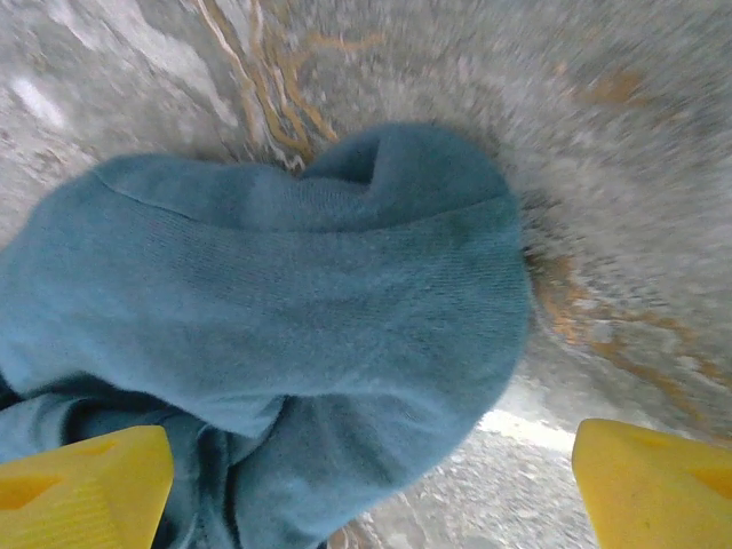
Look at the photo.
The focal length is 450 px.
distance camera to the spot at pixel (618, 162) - 3.4in
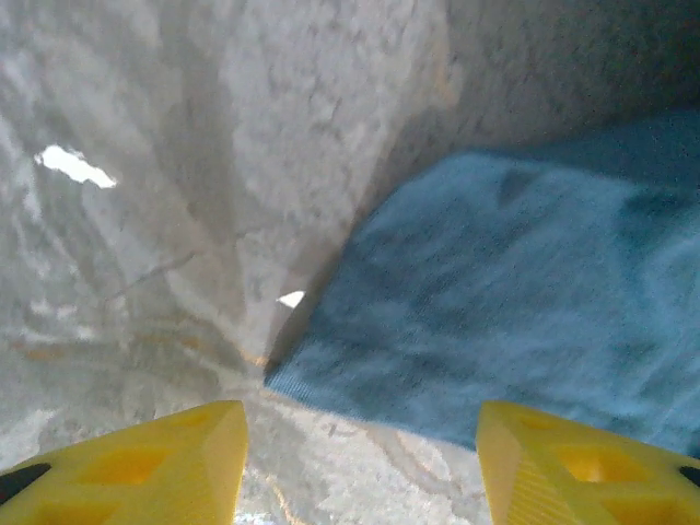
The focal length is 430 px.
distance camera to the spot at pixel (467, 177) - 3.4in
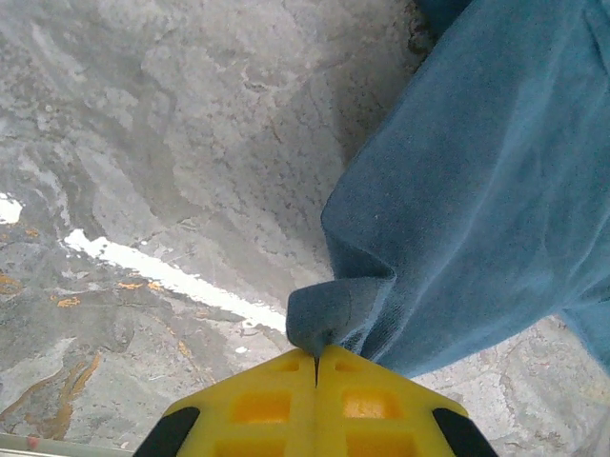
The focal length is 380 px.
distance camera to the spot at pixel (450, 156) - 6.1in
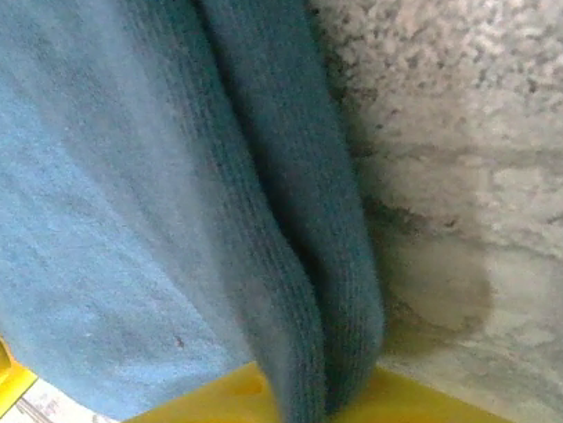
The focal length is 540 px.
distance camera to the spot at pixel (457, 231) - 2.4in
